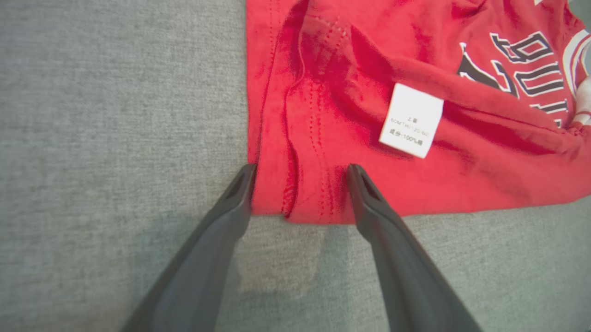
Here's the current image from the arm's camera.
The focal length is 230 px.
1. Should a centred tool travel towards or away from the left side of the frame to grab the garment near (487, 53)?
away from
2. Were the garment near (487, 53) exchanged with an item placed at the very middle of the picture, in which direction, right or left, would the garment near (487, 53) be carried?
left
